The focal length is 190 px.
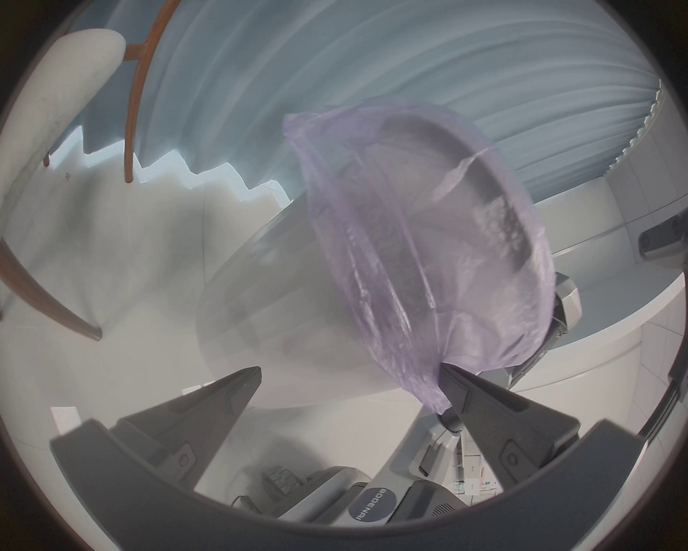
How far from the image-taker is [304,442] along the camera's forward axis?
0.479m

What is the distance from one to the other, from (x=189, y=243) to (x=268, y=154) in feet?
1.189

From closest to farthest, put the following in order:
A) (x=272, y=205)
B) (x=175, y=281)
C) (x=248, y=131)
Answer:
(x=175, y=281), (x=248, y=131), (x=272, y=205)

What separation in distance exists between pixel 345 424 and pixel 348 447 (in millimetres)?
105

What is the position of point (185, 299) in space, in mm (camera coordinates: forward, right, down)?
(381, -407, 62)

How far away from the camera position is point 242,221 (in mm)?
582

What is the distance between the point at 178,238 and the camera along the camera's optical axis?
15.77 inches

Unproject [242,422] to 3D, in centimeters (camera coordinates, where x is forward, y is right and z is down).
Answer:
(37.7, -27.4, 39.5)

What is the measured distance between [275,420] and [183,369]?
0.300 metres

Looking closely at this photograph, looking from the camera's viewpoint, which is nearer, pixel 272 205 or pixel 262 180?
pixel 262 180

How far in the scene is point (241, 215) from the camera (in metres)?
0.586

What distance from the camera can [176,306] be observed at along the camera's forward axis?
1.184ft

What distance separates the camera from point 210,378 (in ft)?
1.203

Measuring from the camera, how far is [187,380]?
1.057 ft

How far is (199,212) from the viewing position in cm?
46.6

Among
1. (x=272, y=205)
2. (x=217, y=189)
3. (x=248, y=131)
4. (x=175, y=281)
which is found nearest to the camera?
(x=175, y=281)

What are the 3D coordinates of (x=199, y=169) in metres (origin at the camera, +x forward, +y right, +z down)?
(0.431, -0.449, -0.330)

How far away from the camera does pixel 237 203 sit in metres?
0.581

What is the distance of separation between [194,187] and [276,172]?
1.056 ft

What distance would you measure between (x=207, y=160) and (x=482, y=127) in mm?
991

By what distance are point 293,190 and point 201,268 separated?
1.608 feet

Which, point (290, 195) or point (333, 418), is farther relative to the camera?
point (290, 195)

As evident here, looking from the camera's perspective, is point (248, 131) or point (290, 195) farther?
point (290, 195)
